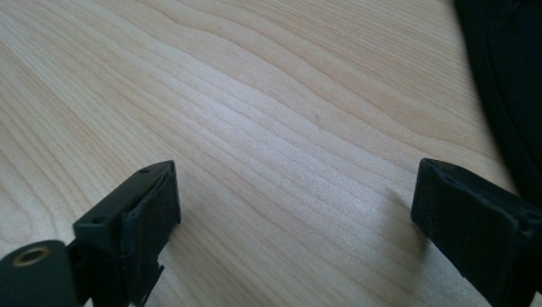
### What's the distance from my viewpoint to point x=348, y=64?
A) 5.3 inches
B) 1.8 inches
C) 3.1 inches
A)

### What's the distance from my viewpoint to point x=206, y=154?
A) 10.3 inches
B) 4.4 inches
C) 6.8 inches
B)

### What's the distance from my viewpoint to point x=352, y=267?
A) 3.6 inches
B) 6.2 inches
A)

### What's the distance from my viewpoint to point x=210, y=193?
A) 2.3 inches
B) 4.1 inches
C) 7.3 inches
B)

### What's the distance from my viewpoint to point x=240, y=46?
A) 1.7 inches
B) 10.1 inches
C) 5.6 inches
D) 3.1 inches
C)

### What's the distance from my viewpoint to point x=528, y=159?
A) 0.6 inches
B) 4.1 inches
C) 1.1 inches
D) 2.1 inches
B)

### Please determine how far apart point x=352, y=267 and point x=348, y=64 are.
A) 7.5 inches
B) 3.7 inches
B)

